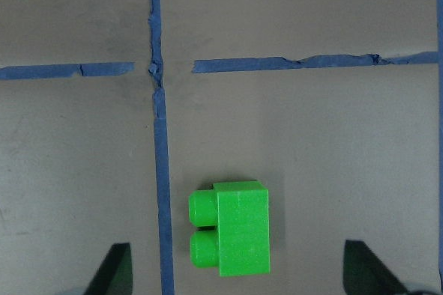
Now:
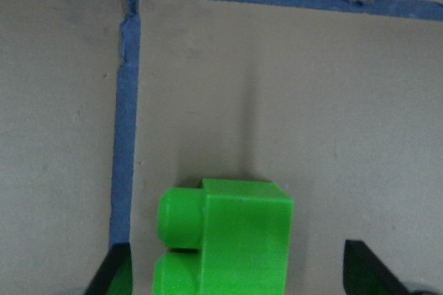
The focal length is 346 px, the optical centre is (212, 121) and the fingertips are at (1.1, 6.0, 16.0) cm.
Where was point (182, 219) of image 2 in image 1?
[204, 209]
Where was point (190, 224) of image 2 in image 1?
[209, 212]
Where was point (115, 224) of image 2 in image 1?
[161, 218]
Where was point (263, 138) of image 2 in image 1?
[248, 153]
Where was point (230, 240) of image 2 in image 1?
[233, 217]
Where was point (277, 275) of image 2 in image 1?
[264, 235]
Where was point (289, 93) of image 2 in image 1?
[261, 124]
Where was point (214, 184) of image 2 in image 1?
[220, 185]
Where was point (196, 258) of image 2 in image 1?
[215, 231]
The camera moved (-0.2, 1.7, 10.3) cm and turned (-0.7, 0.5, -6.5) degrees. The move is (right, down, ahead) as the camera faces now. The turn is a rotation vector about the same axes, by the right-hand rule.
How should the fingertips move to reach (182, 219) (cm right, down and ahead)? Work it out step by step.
Same point in image 1: (204, 209)
Lens distortion: small
Without the rotation = (204, 209) rotated by (0.7, -0.5, 6.5) degrees = (191, 203)
Disparity in y = 203 - 219 = -16 px
Pixels from centre = 203 - 121 = 82 px
Depth = (focal length * move down - pixels from centre * move ahead) / disparity = (346 * 1.7 - 82 * 10.3) / (-16) = (588.2 - 844.6) / (-16) = -256.4 / (-16) = 16.0 cm
Right of the camera = (x - centre x) * depth / focal length = (182 - 212) * 16.0 / 346 = -1.4 cm
Down from the camera = (y - centre y) * depth / focal length = (219 - 121) * 16.0 / 346 = 4.5 cm
From the fingertips = (right, down, depth) - fingertips = (-1.4, 4.5, 16.0) - (1.1, 6.0, 16.0) = (-2.5, -1.5, 0.0) cm
Between the fingers? maybe
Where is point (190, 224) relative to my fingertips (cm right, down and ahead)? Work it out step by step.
Same point in image 1: (209, 212)
Lens distortion: small
Without the rotation = (209, 212) rotated by (0.7, -0.5, 6.5) degrees = (196, 206)
Disparity in y = 206 - 224 = -18 px
Pixels from centre = 206 - 121 = 85 px
Depth = (focal length * move down - pixels from centre * move ahead) / disparity = (346 * 1.7 - 85 * 10.3) / (-18) = (588.2 - 875.5) / (-18) = -287.3 / (-18) = 16.0 cm
Right of the camera = (x - centre x) * depth / focal length = (190 - 212) * 16.0 / 346 = -1.0 cm
Down from the camera = (y - centre y) * depth / focal length = (224 - 121) * 16.0 / 346 = 4.8 cm
From the fingertips = (right, down, depth) - fingertips = (-1.0, 4.8, 16.0) - (1.1, 6.0, 16.0) = (-2.1, -1.2, 0.0) cm
Between the fingers? maybe
